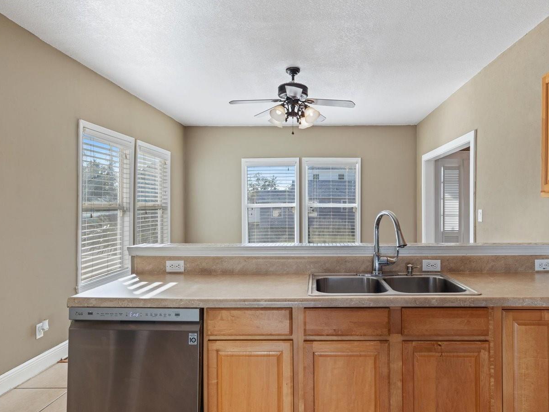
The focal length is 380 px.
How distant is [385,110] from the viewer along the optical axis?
5.16 metres

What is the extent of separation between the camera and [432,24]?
263 centimetres

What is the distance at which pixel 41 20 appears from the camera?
2.83 m

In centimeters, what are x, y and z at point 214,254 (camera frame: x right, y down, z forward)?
(-36, 30, 239)

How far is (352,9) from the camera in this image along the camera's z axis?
2.47m

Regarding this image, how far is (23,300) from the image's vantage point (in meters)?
3.04

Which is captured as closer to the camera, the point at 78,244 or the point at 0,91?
the point at 0,91

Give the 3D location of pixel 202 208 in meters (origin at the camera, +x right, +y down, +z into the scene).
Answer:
(-1.18, 0.04, 6.49)

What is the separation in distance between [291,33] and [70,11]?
1506mm

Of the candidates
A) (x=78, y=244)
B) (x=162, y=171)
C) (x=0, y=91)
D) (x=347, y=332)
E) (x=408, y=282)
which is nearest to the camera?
(x=347, y=332)

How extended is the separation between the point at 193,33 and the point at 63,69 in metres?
1.34

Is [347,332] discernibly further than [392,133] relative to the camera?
No

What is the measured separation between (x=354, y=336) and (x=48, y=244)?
107 inches

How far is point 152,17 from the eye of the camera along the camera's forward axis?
2698mm

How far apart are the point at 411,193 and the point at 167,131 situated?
394 cm

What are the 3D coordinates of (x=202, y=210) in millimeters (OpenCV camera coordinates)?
(-1184, 76, 6492)

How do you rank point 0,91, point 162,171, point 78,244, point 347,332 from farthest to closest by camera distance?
1. point 162,171
2. point 78,244
3. point 0,91
4. point 347,332

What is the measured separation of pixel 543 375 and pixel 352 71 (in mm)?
2922

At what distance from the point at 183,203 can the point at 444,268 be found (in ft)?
16.1

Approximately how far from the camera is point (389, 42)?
9.70 ft

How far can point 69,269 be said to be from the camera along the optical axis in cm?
356

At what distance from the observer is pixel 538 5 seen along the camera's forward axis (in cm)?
233

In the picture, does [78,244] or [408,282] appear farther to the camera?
[78,244]
